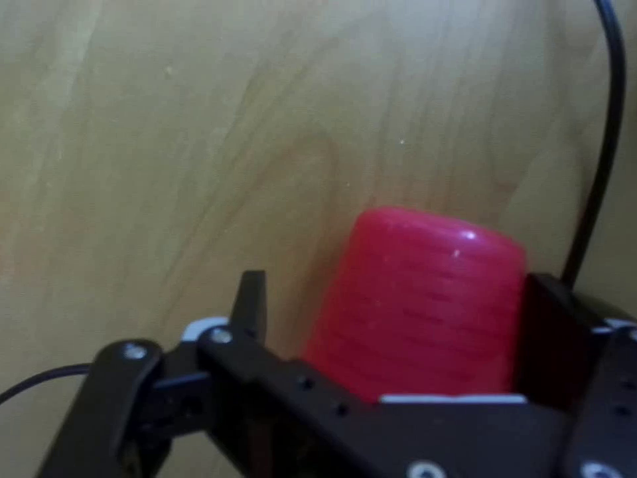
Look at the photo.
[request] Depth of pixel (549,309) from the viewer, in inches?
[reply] It's roughly 5.8 in from the lens.
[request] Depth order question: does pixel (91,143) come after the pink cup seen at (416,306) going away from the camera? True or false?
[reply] true
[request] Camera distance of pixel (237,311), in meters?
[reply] It's roughly 0.129 m from the lens.
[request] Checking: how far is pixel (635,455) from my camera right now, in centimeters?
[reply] 7.5 cm or so.
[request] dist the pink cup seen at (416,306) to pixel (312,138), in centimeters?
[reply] It comes to 8.3 cm.
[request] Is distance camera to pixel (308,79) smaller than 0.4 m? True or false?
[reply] true
